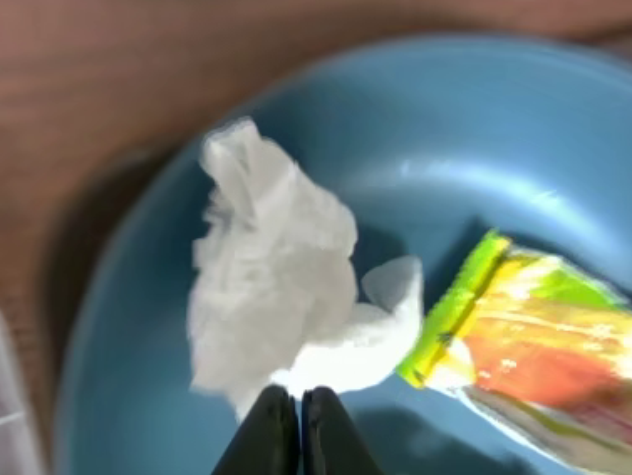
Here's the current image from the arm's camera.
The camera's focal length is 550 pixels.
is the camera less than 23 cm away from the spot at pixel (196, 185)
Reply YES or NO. YES
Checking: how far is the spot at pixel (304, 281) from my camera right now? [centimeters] 14 cm
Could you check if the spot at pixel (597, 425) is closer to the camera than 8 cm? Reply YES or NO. NO
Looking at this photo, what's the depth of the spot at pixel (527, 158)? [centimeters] 17 cm
